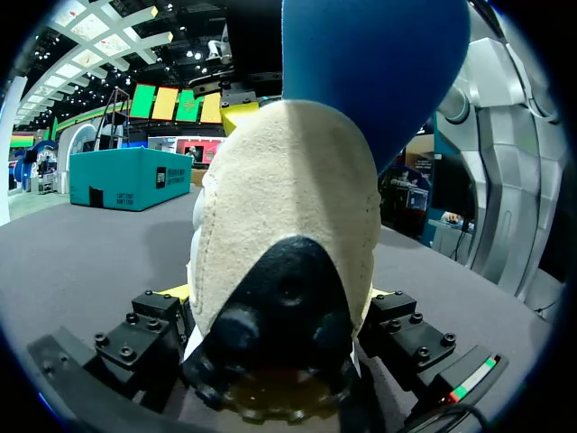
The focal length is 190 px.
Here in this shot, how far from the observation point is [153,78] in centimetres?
325.5

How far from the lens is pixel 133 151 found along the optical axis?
29.4cm

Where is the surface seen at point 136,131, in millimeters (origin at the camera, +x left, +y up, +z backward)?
(4126, 2399, -3825)

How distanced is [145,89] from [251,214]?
609.9 centimetres

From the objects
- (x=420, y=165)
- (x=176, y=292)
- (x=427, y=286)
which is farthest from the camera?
(x=420, y=165)

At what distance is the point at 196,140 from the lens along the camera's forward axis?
418.5 cm

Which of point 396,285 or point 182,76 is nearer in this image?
point 396,285

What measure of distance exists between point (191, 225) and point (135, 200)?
0.540ft

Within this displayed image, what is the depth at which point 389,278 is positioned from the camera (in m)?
0.19

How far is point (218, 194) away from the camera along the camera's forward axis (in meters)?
0.06

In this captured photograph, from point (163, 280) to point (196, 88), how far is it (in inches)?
6.55

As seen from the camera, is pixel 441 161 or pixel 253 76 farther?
pixel 441 161

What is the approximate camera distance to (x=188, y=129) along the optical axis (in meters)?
4.31

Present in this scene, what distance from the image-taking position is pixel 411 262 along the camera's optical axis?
0.24 meters

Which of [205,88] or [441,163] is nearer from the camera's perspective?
[205,88]

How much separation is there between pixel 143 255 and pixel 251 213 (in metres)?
0.19

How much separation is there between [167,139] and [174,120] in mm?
588

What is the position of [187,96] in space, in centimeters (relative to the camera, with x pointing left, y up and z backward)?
(264.9, 330.8, -406.4)

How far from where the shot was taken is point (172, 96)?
12.879 feet

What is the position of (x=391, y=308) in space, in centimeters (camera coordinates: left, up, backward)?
(-4.8, -4.1, -6.7)

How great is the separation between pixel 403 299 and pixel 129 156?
474 mm

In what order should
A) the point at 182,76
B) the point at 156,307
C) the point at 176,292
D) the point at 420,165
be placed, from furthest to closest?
the point at 182,76
the point at 420,165
the point at 176,292
the point at 156,307

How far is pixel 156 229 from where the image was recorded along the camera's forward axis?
0.26m
